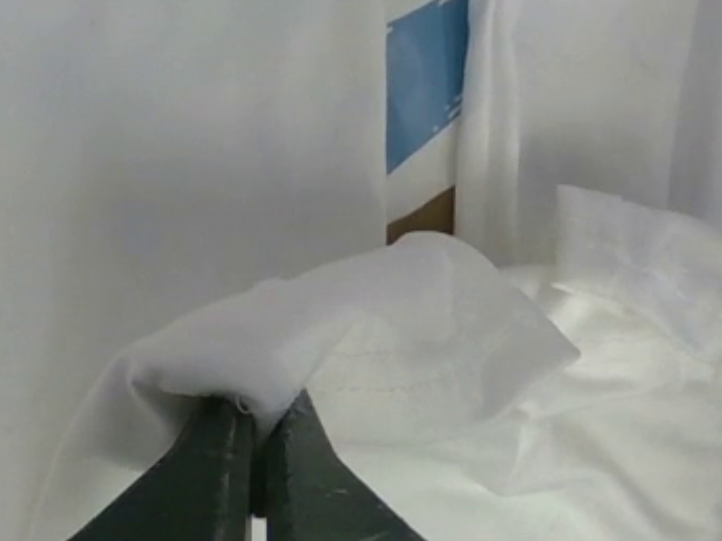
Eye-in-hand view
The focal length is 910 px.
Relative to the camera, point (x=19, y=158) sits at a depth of 20.3 cm.
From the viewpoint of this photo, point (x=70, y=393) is 22.1 cm away.
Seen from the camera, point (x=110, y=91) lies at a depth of 21.1 cm.
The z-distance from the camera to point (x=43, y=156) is 20.6 cm.
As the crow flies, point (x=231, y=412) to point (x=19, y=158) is 11.0 cm.
